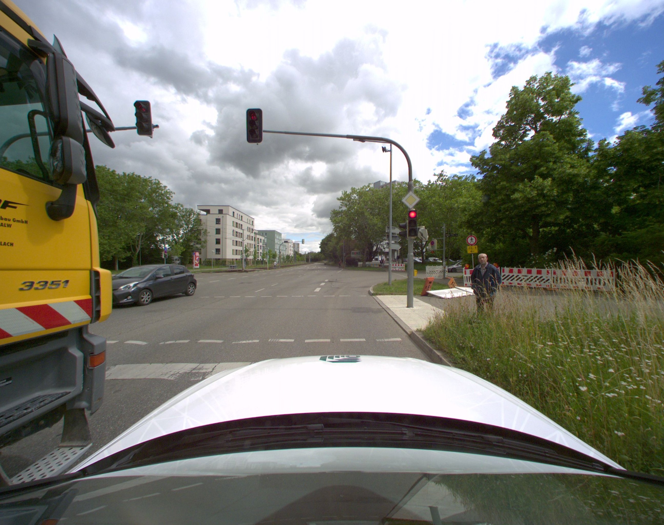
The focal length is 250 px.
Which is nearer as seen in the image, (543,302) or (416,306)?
(543,302)

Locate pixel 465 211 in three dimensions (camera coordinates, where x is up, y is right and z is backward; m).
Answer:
(3.25, 8.49, -16.40)

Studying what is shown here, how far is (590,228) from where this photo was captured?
14494 mm

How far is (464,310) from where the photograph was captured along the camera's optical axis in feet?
15.0

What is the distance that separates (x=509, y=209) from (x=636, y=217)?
4914mm

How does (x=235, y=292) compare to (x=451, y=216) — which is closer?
(x=235, y=292)

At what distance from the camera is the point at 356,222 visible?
47006mm

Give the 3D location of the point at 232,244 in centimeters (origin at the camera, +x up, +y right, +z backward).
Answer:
(489, -3201, -7651)

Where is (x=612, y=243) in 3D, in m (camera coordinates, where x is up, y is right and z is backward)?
(0.92, 14.79, -13.31)

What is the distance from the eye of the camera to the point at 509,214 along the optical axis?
1687 centimetres

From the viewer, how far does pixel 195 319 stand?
677 cm

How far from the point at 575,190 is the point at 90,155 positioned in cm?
1797

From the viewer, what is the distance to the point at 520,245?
58.2ft

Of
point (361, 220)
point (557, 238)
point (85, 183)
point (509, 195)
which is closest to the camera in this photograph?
point (85, 183)

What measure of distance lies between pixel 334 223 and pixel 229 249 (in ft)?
147

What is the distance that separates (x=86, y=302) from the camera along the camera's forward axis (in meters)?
1.63

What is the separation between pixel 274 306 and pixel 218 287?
28.8 ft

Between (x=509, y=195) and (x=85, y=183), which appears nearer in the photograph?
(x=85, y=183)

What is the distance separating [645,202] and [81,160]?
57.5 ft

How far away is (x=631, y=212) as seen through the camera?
1217cm

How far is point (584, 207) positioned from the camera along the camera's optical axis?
46.1 ft

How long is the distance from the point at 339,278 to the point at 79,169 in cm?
2008

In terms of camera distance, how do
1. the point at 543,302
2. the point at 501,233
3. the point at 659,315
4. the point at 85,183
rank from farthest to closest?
the point at 501,233 > the point at 543,302 > the point at 659,315 > the point at 85,183
